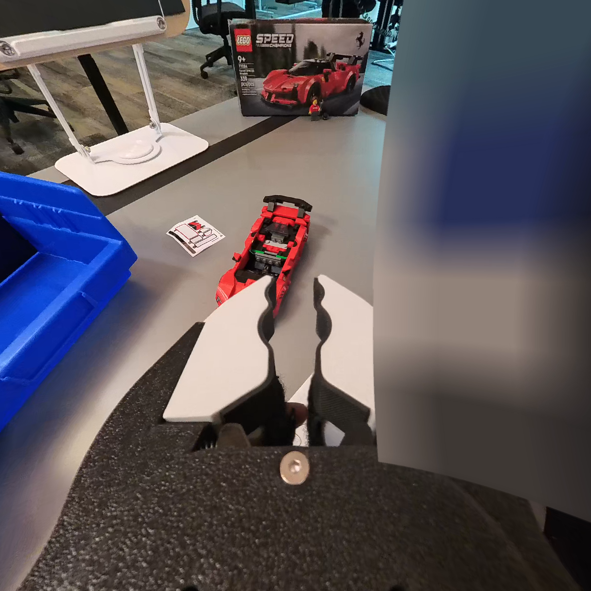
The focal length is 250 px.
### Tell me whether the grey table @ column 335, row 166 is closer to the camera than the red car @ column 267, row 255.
No.

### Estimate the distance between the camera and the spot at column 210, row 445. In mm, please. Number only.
64

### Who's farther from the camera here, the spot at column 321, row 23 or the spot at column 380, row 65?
spot at column 380, row 65

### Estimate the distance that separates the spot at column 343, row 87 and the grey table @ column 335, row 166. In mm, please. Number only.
220

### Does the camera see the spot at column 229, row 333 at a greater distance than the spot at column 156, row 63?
No.

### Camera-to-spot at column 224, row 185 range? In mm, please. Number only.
405

